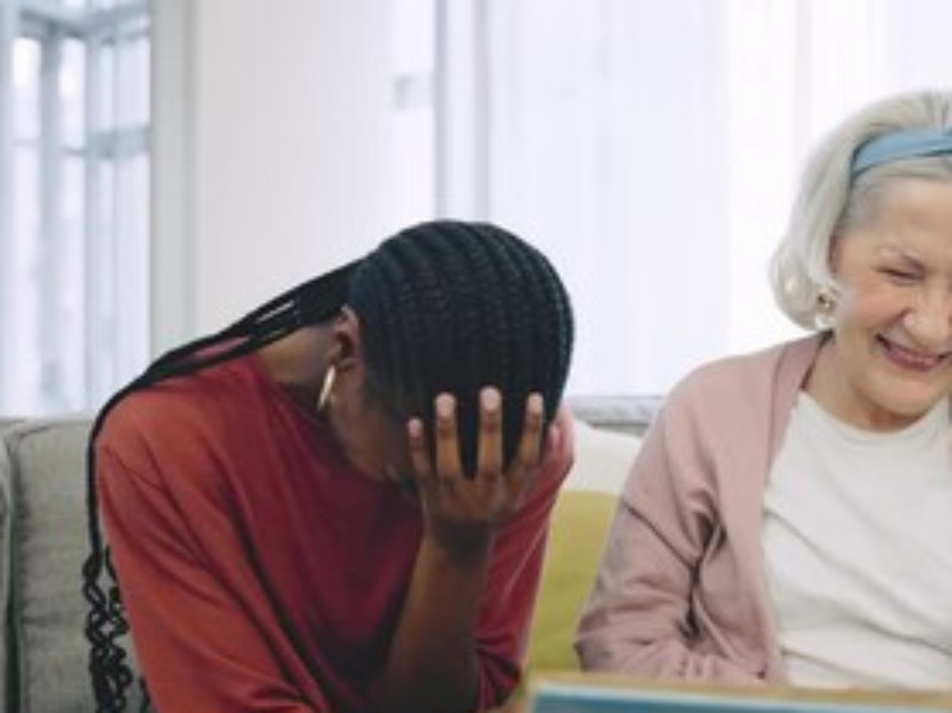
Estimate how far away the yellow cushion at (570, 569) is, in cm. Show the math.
Opposite edges: (589, 490), (547, 670)
Physical size ~ 21.5 cm
Apparent size = sqrt((589 - 547)**2 + (670 - 490)**2) = 185 px
Focal length ~ 1450 px
Distance = focal length * physical size / apparent size = 1450 * 21.5 / 185 = 168.5 cm
